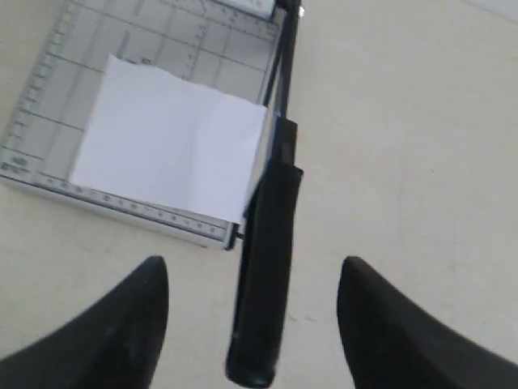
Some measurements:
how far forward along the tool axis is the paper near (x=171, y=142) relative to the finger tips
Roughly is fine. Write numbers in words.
Two hundred six millimetres.
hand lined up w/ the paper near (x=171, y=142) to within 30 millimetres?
No.
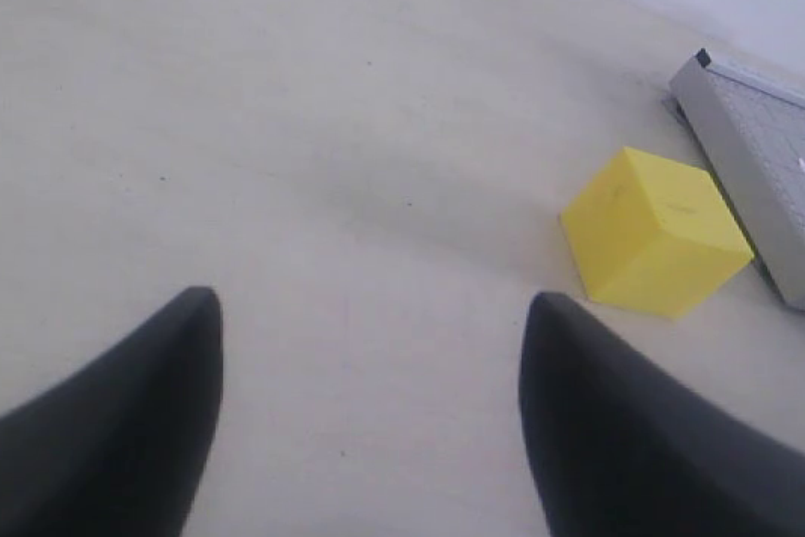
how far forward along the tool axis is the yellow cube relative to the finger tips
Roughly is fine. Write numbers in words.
Two hundred thirteen millimetres.
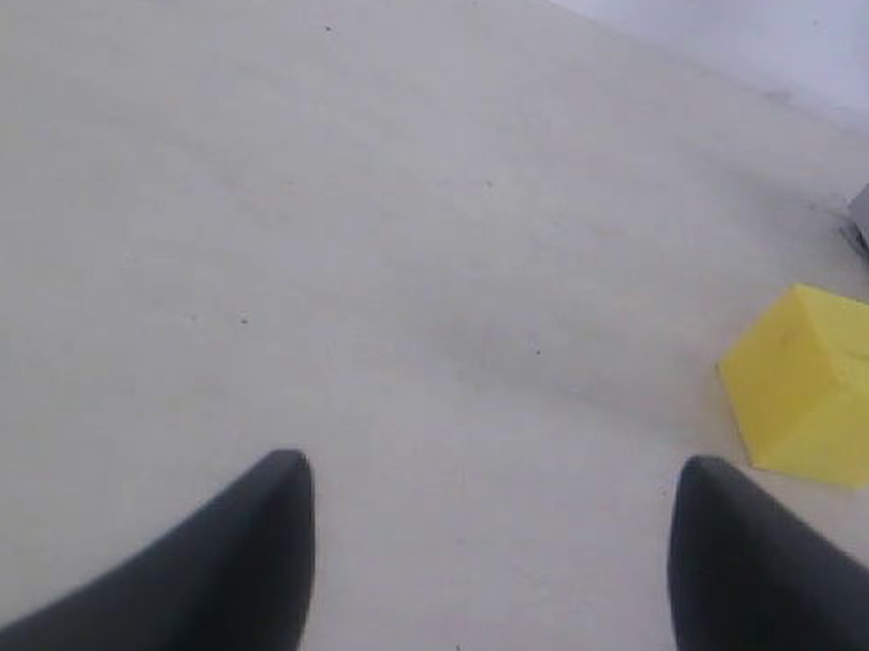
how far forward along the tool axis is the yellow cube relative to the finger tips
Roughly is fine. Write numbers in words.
Two hundred fourteen millimetres.
